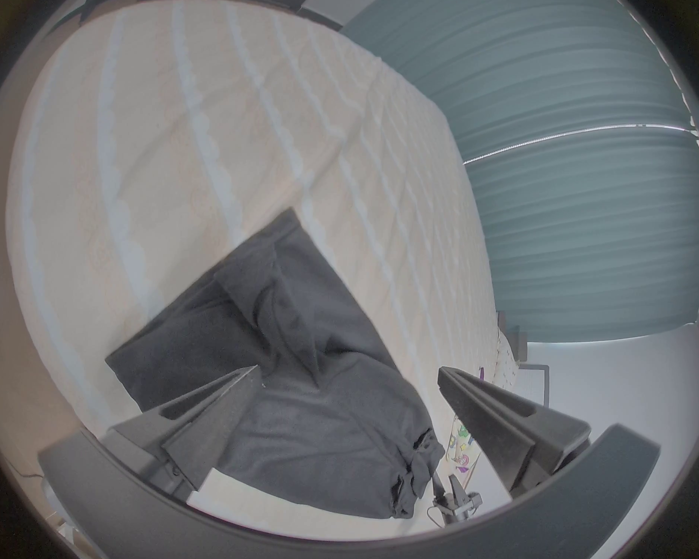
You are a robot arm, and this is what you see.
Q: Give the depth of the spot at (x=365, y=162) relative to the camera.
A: 9.8 in
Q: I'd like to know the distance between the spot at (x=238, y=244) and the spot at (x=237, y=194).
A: 1.6 in
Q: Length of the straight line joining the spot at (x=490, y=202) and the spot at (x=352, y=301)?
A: 61.1 in
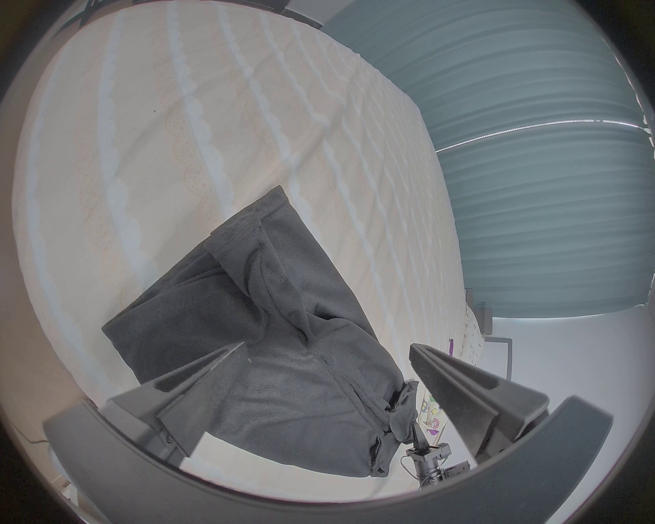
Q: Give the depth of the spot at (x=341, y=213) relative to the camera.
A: 8.6 in
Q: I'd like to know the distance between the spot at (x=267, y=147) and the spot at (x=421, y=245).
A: 16.5 in
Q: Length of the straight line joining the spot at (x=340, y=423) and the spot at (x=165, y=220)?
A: 10.7 in
